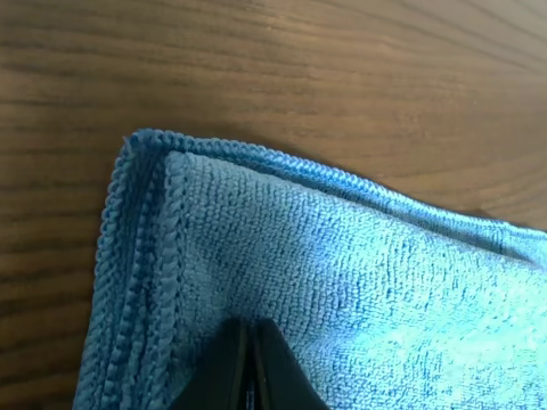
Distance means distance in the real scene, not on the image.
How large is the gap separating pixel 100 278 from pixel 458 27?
0.212 m

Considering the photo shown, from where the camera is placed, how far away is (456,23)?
7.86 inches

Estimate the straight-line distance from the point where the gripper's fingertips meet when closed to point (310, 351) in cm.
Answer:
2.4

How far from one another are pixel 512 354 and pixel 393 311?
8.0 cm

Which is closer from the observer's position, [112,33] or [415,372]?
[112,33]

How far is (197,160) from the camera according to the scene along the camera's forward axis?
0.094m

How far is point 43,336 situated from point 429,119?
0.165 meters

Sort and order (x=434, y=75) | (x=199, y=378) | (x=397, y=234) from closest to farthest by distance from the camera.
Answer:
(x=199, y=378), (x=397, y=234), (x=434, y=75)

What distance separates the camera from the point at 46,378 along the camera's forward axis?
0.240ft

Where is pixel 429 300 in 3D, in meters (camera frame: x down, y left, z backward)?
(0.032, -0.052, -0.129)

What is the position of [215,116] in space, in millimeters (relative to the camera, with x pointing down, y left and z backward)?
(-26, 17, -107)

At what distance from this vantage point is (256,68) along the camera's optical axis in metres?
0.118

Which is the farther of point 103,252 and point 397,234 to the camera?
point 397,234

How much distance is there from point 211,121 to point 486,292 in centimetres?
11.9

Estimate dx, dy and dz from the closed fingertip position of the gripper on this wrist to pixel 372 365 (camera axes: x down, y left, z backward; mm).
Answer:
(17, -39, -25)

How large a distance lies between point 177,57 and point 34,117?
42 mm

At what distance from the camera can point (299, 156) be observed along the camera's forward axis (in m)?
0.122

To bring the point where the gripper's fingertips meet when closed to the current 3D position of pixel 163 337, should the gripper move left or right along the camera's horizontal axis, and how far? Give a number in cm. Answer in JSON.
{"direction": "left", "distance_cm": 1.7}

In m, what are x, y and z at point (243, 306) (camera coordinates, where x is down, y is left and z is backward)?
(0.027, 0.008, -0.097)

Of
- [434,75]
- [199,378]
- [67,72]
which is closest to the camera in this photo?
[199,378]

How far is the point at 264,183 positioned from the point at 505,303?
11.3 centimetres

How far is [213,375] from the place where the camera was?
0.064 metres

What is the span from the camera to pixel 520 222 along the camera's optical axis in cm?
20.2

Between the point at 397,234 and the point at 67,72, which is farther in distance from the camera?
the point at 397,234

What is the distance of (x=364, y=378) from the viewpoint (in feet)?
0.387

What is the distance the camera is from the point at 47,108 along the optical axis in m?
0.081

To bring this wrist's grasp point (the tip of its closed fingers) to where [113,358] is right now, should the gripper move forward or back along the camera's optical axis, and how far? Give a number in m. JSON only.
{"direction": "back", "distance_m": 0.017}
